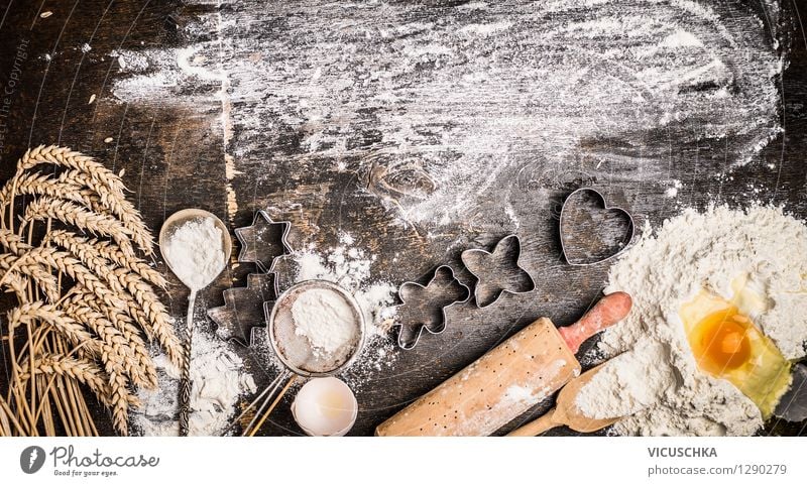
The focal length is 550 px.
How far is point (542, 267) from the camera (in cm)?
38.1
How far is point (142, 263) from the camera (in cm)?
37.9
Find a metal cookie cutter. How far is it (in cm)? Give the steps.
Pixel: (428, 306)
Edge pixels: (397, 344), (454, 276)
Apparent size = sqrt((454 - 397)^2 + (344 - 276)^2) = 89 px
True size ≈ 6.2 cm
Distance = focal length * true size / apparent size = 550 * 6.2 / 89 = 38.3 cm
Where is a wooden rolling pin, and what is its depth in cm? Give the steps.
Pixel: (506, 377)
Edge pixels: (375, 434), (629, 307)
Apparent size = sqrt((629 - 375)^2 + (434 - 307)^2) = 284 px
True size ≈ 19.2 cm
Distance = focal length * true size / apparent size = 550 * 19.2 / 284 = 37.2 cm
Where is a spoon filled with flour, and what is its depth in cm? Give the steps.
Pixel: (196, 271)
Edge pixels: (184, 435), (196, 209)
Apparent size = sqrt((196 - 184)^2 + (435 - 209)^2) = 226 px
True size ≈ 15.6 cm
Distance = focal length * true size / apparent size = 550 * 15.6 / 226 = 38.0 cm
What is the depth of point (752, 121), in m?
0.376
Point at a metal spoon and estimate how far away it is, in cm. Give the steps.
Pixel: (192, 299)
Edge pixels: (184, 435), (194, 209)
Apparent size = sqrt((194 - 184)^2 + (435 - 209)^2) = 226 px
True size ≈ 15.6 cm
Distance = focal length * true size / apparent size = 550 * 15.6 / 226 = 38.0 cm
